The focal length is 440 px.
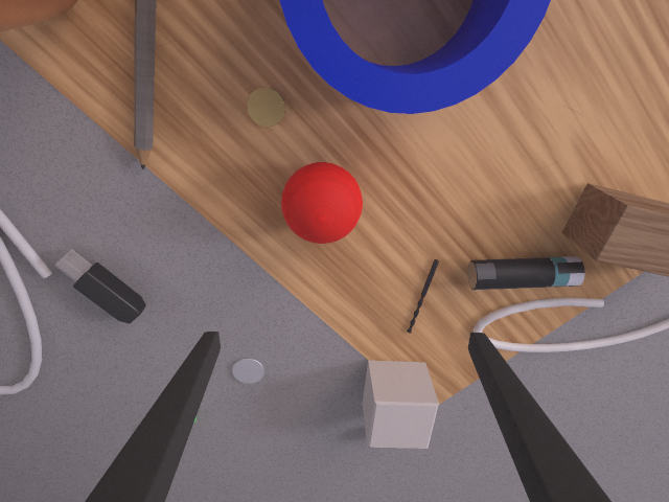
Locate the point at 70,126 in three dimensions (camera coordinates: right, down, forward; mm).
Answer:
(-139, -66, 232)

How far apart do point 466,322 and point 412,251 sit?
0.068 m

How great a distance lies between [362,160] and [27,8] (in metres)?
0.158

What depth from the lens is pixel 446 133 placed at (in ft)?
0.788

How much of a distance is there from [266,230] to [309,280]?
43 mm

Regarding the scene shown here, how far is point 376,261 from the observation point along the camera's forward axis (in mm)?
274

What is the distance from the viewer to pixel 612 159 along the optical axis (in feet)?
0.820

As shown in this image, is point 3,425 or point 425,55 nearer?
point 425,55

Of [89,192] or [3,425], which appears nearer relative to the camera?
[89,192]

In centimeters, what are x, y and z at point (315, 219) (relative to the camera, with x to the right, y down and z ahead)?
(-0.9, -1.5, 21.4)

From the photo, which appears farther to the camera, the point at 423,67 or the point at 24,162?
the point at 24,162

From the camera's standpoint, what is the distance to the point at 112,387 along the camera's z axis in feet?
1.024

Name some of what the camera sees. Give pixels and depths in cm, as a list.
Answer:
- battery (526, 273): 26.2 cm
- plug (101, 287): 25.9 cm
- ball (321, 203): 21.2 cm
- pencil (144, 77): 21.4 cm
- coin (266, 107): 22.9 cm
- cube (398, 405): 27.3 cm

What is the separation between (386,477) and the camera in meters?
0.365

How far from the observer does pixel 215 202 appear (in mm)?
253

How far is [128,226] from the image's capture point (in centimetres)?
25.8

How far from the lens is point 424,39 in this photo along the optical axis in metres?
0.219

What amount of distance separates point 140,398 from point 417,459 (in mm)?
220
